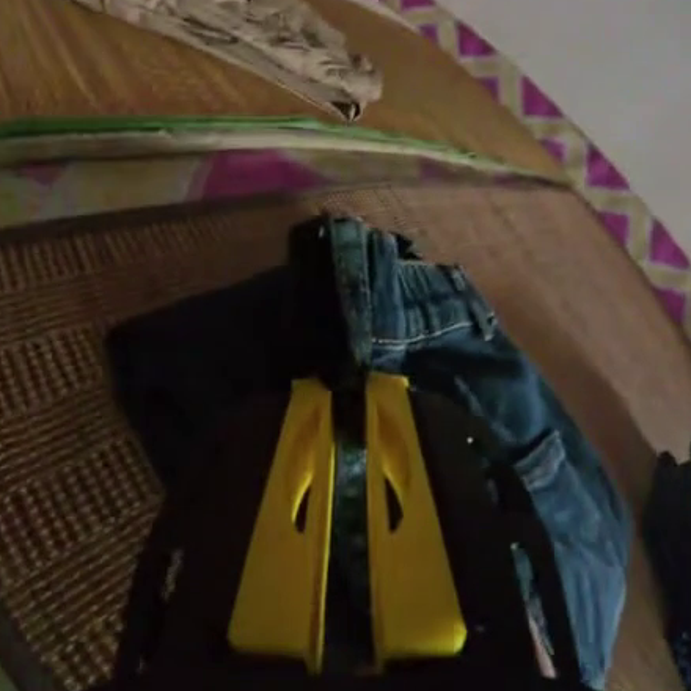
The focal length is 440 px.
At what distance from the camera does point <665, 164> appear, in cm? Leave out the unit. 141.6
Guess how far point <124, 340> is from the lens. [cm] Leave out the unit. 23.9
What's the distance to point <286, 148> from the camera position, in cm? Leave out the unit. 47.4
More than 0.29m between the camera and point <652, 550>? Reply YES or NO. YES
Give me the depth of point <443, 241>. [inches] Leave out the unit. 22.7
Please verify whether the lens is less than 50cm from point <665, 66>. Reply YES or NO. NO
